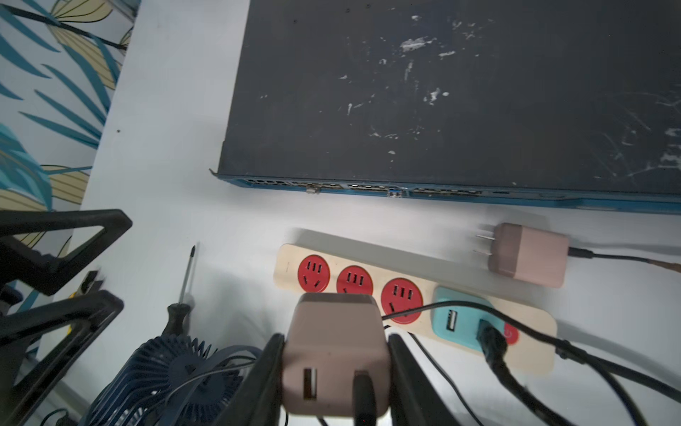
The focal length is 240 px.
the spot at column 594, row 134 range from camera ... 0.175 m.
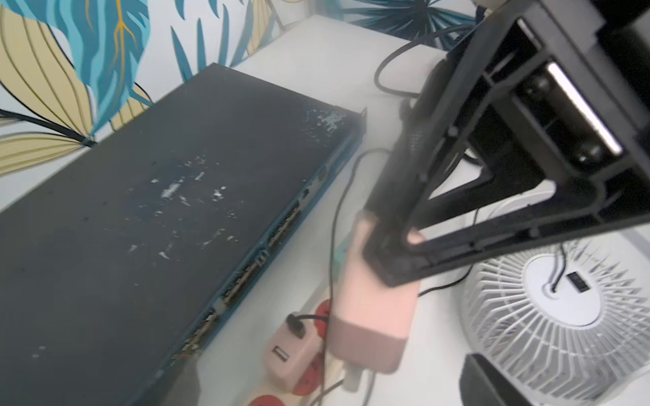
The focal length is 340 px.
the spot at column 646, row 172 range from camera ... 0.083 m.
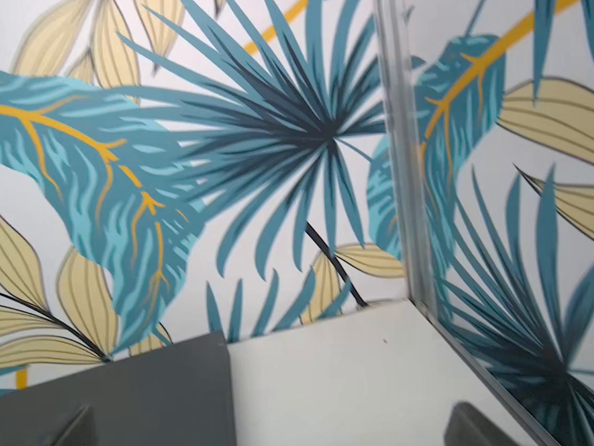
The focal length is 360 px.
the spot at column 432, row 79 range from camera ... 0.482 m.
